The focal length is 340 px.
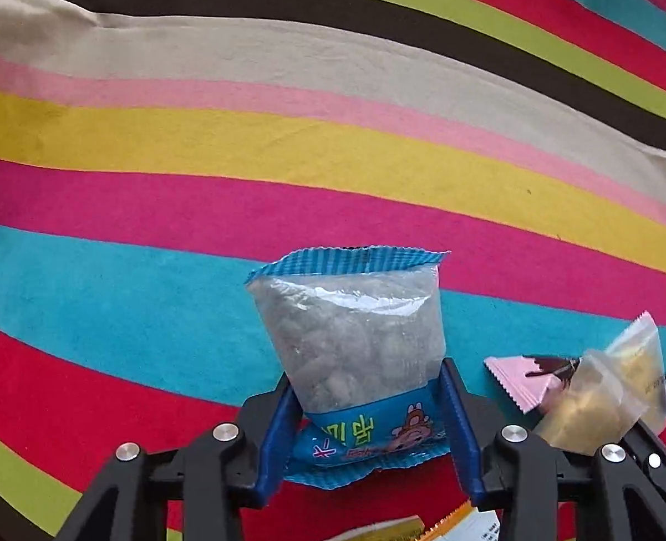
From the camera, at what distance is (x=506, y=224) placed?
6.61 inches

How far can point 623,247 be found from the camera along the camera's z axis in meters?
0.170

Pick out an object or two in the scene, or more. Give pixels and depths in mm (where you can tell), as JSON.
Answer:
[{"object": "blue-trimmed clear packet", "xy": [358, 358]}, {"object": "pink-and-brown wrapper", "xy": [523, 378], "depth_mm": 126}]

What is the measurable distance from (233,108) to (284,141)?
0.042m

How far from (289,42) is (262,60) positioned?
23mm

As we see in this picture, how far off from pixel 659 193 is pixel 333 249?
29.6cm

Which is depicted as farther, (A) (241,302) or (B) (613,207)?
(B) (613,207)

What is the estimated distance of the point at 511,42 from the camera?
0.208m

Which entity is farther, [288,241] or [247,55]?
[247,55]

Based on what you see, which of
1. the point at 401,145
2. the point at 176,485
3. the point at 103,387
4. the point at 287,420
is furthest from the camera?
the point at 401,145

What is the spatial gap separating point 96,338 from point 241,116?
0.468 feet

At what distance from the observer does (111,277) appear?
0.148 metres

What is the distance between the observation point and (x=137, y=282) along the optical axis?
0.148 m

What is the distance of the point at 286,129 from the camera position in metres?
0.178

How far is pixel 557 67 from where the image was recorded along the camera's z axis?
0.208 metres

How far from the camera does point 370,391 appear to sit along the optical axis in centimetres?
10.1

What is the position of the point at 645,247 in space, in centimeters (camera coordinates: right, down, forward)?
(22.7, -2.0, 17.2)

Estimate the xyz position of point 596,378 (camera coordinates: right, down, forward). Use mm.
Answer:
(104, 43, 102)
